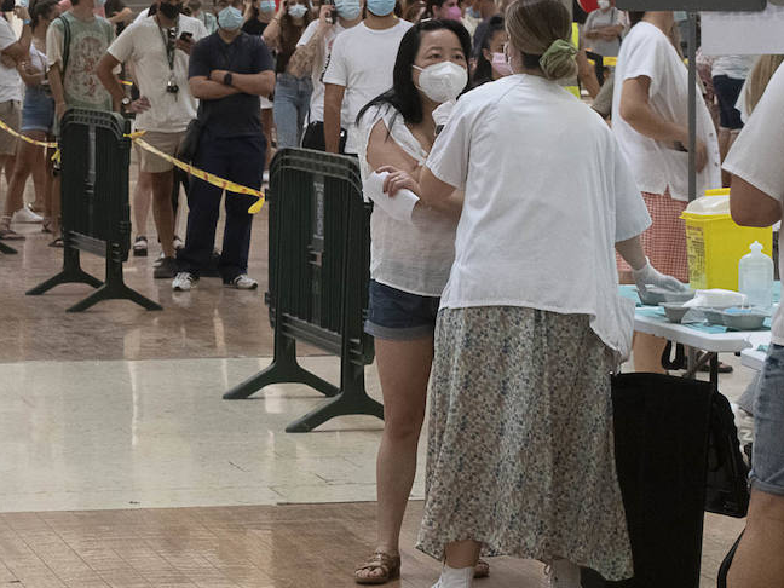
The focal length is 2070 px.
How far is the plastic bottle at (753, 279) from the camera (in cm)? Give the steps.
Edges: (757, 241), (757, 307)
Real size ~ 18.3 cm
Apparent size = 307 - 241 = 66 px
Depth = focal length * real size / apparent size = 2070 * 18.3 / 66 = 574.0 cm
